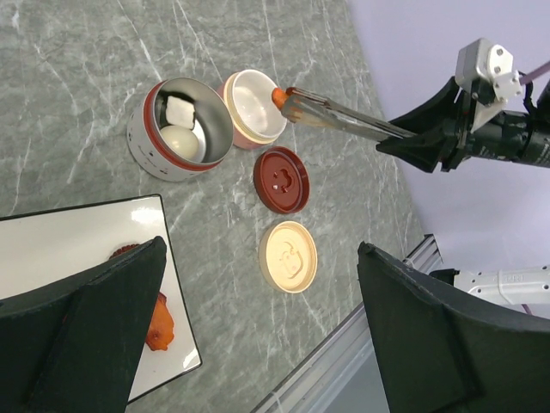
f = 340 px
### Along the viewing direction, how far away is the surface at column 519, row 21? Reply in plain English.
Along the camera's viewing axis, the surface at column 519, row 21 is 0.711 m out.

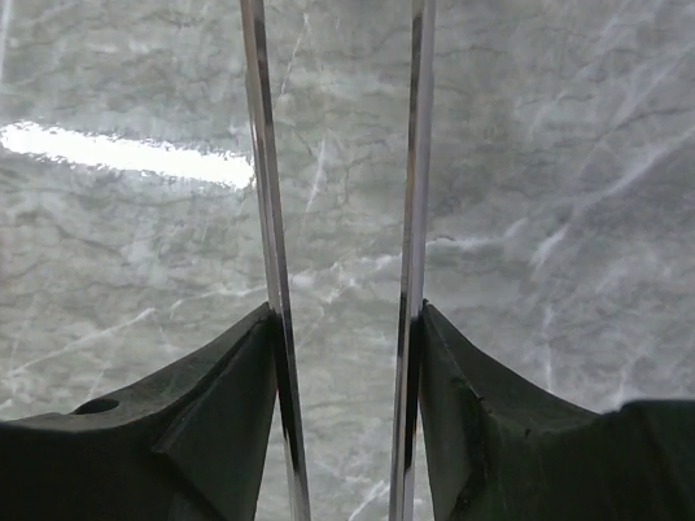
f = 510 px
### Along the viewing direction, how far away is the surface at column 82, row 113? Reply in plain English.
Along the camera's viewing axis, the surface at column 82, row 113 is 0.194 m out.

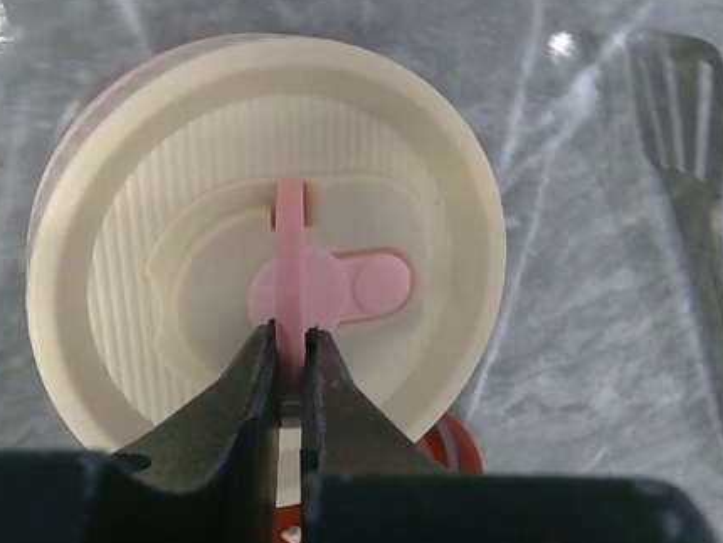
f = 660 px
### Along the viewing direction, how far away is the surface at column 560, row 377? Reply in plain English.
Along the camera's viewing axis, the surface at column 560, row 377 is 0.289 m out.

